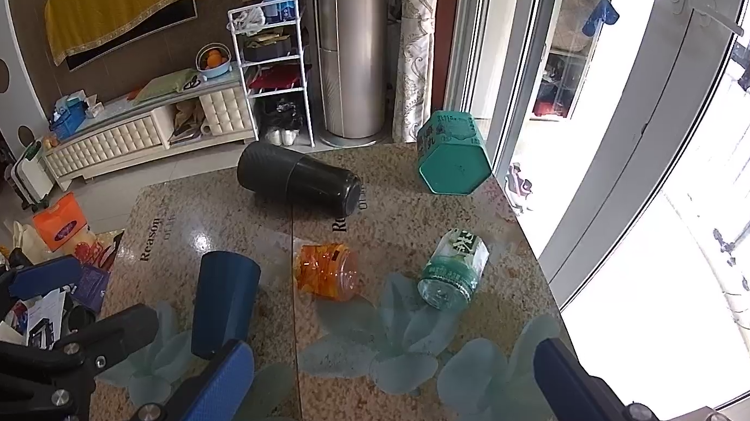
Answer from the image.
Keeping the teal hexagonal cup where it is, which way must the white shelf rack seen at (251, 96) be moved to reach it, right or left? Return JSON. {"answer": "right"}
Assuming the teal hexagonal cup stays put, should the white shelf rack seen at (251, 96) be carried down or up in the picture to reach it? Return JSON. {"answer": "down"}
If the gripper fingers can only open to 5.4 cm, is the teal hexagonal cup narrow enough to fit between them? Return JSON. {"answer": false}
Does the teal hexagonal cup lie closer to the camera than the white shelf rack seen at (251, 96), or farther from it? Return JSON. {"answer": "closer"}
